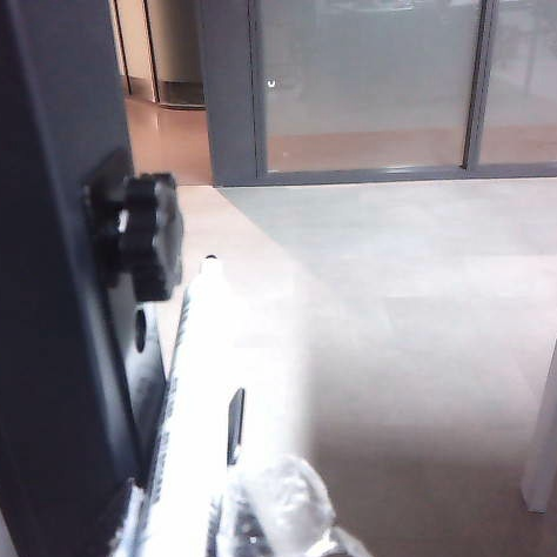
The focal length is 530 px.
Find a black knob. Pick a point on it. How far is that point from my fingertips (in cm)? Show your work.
Where the fingertips would meet: at (183, 488), depth ≈ 9.6 cm
Black knob: at (149, 216), depth ≈ 8.6 cm
Forward = object depth − fingertip depth = 8.6 − 9.6 = -1.0 cm
Right of the fingertips ≈ -0.5 cm
Down from the fingertips ≈ -4.7 cm
Distance = √(forward² + right² + down²) = √((-1.0)² + (-0.5)² + (-4.7)²) = 4.8 cm
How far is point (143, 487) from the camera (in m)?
0.10
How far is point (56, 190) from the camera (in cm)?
7.6
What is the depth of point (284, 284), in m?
1.96
